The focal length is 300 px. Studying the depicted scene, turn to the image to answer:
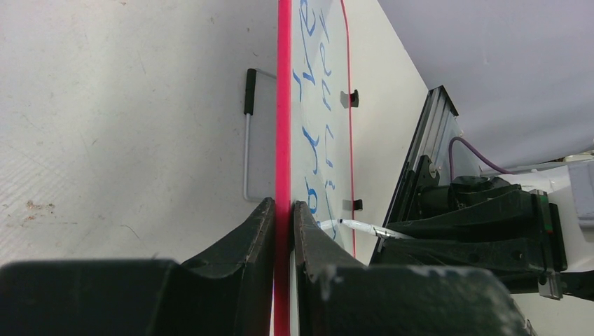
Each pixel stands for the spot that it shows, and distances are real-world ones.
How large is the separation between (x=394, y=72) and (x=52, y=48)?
1.657 ft

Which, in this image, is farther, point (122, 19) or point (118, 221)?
point (122, 19)

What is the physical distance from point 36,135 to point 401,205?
477 millimetres

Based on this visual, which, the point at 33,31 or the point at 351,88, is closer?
the point at 33,31

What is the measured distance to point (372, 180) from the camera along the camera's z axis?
47.1cm

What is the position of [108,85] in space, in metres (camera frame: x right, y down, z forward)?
(-0.154, -0.071, 0.248)

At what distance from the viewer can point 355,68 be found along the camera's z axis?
0.478 m

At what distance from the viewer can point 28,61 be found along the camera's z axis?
0.216 meters

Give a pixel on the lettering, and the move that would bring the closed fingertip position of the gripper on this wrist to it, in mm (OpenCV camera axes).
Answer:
(311, 141), offset (15, -37, 45)

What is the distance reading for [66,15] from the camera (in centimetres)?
23.4

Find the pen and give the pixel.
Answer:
(365, 227)

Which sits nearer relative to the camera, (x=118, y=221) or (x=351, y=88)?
(x=118, y=221)

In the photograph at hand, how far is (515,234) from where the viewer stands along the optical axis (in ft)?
0.806

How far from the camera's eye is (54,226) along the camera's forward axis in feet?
0.700

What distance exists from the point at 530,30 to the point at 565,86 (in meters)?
0.142

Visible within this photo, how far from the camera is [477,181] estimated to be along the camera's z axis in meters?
0.458

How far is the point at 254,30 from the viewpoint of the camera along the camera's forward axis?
0.358 meters

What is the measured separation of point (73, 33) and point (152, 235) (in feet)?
0.568

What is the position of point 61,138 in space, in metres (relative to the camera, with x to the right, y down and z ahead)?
(-0.174, -0.025, 0.223)
